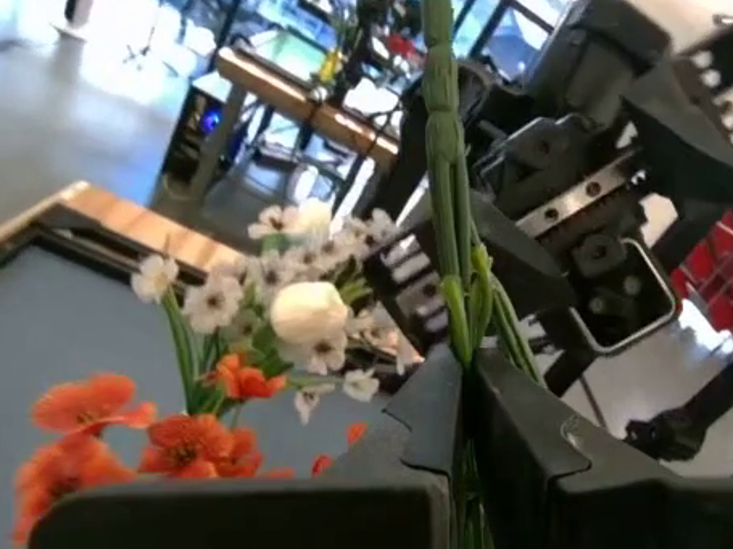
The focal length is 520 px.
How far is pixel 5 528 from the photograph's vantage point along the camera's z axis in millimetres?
432

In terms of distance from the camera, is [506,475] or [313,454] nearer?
[506,475]

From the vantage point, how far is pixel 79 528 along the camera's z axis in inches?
1.50

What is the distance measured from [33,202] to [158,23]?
2.333m

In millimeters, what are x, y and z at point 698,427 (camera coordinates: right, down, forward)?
(600, 277, 879)

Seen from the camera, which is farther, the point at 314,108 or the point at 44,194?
the point at 44,194

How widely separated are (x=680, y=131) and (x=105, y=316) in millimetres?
646

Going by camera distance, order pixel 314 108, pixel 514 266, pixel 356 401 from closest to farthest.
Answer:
pixel 514 266
pixel 356 401
pixel 314 108

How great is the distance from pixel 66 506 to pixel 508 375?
0.067 m

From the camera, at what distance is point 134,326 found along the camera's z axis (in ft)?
2.178

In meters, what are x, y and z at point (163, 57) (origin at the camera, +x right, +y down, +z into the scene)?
(-1.385, -1.498, 3.753)

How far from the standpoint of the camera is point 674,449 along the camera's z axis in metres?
0.860

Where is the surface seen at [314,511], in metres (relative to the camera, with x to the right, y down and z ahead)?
(-0.003, 0.016, 0.036)

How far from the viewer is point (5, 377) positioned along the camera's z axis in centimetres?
53.3

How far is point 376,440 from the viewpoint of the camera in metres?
0.067

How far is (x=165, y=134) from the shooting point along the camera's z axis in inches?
118.93

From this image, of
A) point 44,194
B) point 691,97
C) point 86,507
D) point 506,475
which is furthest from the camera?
point 44,194

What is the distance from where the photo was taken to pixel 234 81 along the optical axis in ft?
6.004

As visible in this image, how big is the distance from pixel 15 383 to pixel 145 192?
207.7 cm

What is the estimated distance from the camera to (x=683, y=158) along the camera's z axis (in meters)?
0.178

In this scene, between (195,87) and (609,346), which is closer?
(609,346)

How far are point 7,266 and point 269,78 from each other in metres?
1.418

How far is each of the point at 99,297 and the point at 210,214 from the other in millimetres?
1751
